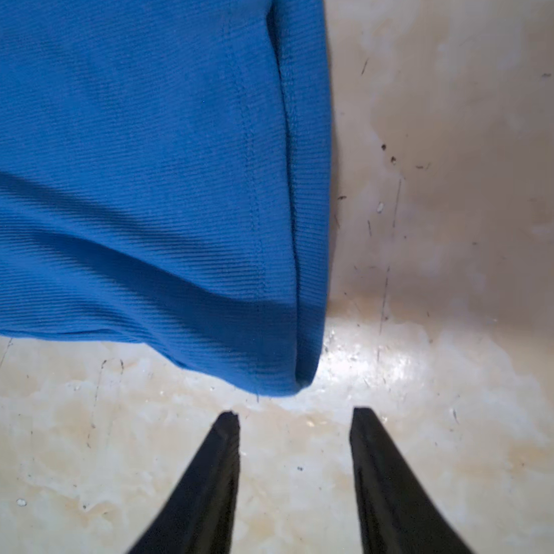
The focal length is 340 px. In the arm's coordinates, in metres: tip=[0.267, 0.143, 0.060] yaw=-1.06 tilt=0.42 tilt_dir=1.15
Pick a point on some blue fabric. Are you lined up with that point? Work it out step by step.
Blue fabric: at (42, 161)
Spot straight below the gripper: (316, 364)
Gap right in the image ≈ -0.119 m
Gap up in the image ≈ 0.077 m
Image right, in the arm's axes = (cos(yaw), sin(yaw)) = (cos(-1.06), sin(-1.06)) = (0.489, -0.872)
Image up, in the arm's axes = (-sin(yaw), cos(yaw)) = (0.872, 0.489)
Move = gap right * image right + gap up * image up = -0.119 * (0.489, -0.872) + 0.077 * (0.872, 0.489) = (0.009, 0.141) m
Goal = tip + move = (0.267, 0.143) + (0.009, 0.141) = (0.276, 0.284) m
Length of the move = sqrt(0.009^2 + 0.141^2) = 0.141 m
Lined up (within 0.02 m)? 0.141 >= 0.02, so no
